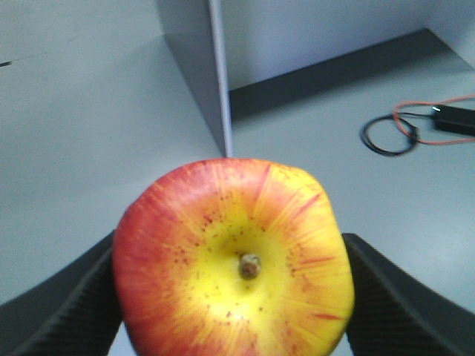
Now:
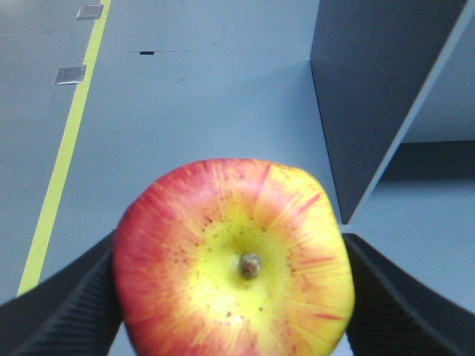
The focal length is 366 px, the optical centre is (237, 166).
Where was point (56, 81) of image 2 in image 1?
out of view
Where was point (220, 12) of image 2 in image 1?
[68, 11]
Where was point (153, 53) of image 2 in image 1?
[10, 62]
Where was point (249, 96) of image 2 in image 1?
[115, 78]
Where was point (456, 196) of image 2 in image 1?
[308, 111]
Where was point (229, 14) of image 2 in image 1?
[77, 11]
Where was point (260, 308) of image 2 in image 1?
moved
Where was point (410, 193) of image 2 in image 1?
[273, 119]
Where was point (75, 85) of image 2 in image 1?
out of view
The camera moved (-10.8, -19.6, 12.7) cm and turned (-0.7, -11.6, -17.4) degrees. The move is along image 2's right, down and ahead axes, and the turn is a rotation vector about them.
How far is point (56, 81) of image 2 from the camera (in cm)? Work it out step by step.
Match in image 1: out of view, so can't triangulate
Depth by eye ≈ 156.2 cm
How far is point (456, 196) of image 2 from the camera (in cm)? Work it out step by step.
Match in image 1: (308, 111)
Lens distortion: small
With the camera's turn undone = (308, 111) rotated by (0.7, 11.6, 17.4) degrees = (404, 140)
Parallax in y = 140 − 196 = -56 px
Pixels from centre = 140 − 166 = -26 px
Depth = (focal length × move down − pixels from centre × move ahead) ÷ parallax = (366 × (-19.6) − (-26) × 12.7) ÷ (-56) = (-7173.6 − (-330.2)) ÷ (-56) = -6843.4 ÷ (-56) = 122.2 cm
